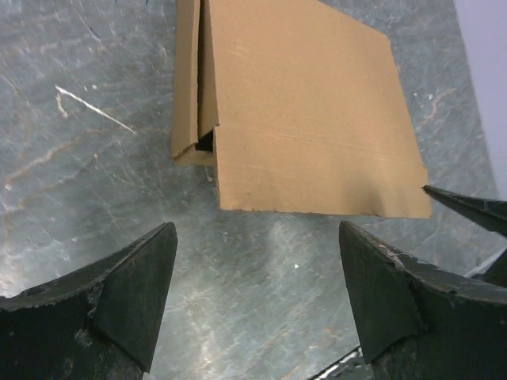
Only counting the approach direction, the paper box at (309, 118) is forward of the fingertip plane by 13.5 centimeters.
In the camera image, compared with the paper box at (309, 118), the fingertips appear lower.
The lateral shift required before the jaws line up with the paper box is 4.7 centimeters right.
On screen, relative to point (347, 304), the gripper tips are higher.
